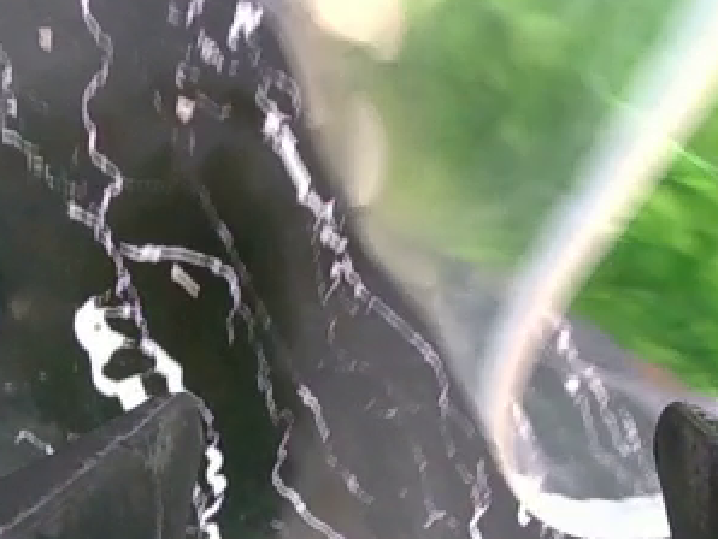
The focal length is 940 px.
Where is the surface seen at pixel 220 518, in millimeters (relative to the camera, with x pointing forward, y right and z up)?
(279, -41, -74)

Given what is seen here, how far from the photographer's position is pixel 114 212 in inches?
11.80

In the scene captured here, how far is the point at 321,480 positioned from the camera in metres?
0.304

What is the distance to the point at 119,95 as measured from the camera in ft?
1.045

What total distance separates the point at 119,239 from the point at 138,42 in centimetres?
7.7

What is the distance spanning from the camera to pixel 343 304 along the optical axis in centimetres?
33.8

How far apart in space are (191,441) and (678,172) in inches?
4.04

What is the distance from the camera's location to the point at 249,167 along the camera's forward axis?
33.8 centimetres

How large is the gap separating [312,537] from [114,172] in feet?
0.431

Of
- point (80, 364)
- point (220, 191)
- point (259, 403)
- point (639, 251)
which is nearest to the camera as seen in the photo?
point (639, 251)

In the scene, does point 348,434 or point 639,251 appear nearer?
point 639,251

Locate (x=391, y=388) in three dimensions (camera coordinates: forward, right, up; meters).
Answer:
(0.336, 0.012, -0.043)

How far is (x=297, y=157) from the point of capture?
1.162 feet

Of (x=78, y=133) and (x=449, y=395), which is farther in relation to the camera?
(x=449, y=395)

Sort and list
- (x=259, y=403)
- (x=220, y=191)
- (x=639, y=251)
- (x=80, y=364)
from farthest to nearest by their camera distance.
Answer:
(x=220, y=191) > (x=259, y=403) > (x=80, y=364) > (x=639, y=251)

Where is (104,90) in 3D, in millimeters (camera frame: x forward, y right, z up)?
(316, -82, 58)

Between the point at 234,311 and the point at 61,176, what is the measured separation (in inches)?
2.64

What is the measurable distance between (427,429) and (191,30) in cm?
16.8

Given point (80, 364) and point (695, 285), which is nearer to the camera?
point (695, 285)

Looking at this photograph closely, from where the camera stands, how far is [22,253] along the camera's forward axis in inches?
10.92

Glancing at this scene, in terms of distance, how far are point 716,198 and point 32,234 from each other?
193mm

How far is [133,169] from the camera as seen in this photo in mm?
311

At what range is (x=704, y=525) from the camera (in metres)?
0.120
